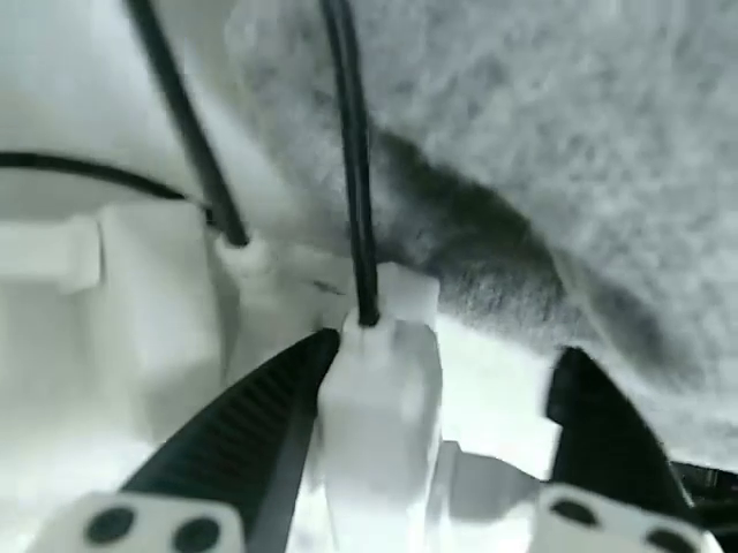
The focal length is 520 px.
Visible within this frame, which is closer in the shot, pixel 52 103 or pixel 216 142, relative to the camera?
pixel 52 103

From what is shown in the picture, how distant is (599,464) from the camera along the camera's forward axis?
8.9 cm

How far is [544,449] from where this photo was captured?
23.2 cm

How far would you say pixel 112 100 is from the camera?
140 millimetres

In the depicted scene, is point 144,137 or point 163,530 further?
point 144,137

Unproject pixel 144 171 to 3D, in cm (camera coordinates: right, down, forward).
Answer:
(-5.8, -2.6, 14.0)

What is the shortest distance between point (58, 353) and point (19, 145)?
5.0cm

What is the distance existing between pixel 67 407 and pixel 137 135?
72 mm

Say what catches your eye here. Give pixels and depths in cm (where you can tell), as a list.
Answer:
- white socket block (117, 304): 12.8 cm
- grey cloth (554, 173)
- white two-prong plug (381, 398)

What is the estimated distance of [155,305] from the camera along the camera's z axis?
134 millimetres

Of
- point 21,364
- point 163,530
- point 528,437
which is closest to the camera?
point 163,530

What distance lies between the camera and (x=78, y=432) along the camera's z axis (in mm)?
123

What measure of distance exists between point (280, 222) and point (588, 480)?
10.9cm

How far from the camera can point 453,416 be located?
202mm

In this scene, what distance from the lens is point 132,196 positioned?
0.451ft

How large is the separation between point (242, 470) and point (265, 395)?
2.0cm

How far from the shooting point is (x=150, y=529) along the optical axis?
0.071 m

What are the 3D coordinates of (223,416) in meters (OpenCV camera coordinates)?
(-0.027, 0.028, 0.099)
